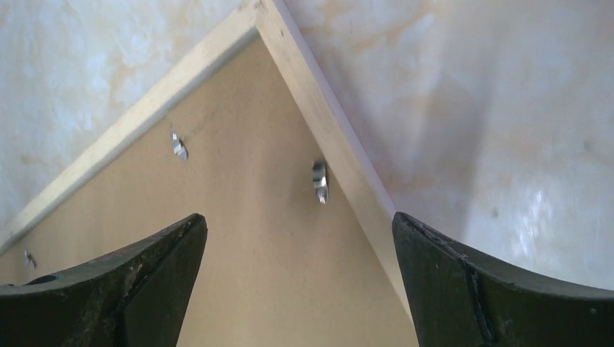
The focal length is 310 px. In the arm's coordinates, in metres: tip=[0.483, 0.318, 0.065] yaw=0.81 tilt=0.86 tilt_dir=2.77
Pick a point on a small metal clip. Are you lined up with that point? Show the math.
Small metal clip: pixel (321, 187)
Going straight down, the gripper lands at: (325, 205)
Error right in the image ≈ -0.002 m
Error up in the image ≈ 0.011 m
Image right, in the arm's axes = (cos(yaw), sin(yaw)) = (cos(0.81), sin(0.81)) = (0.689, 0.724)
Image up, in the arm's axes = (-sin(yaw), cos(yaw)) = (-0.724, 0.689)
Move = error right × image right + error up × image up = -0.002 × (0.689, 0.724) + 0.011 × (-0.724, 0.689) = (-0.009, 0.006) m
New position = tip + move = (0.483, 0.318) + (-0.009, 0.006) = (0.474, 0.324) m
Length of the move = √((-0.009)² + 0.006²) = 0.011 m
Lined up (within 0.02 m)? 0.011 < 0.02, so yes
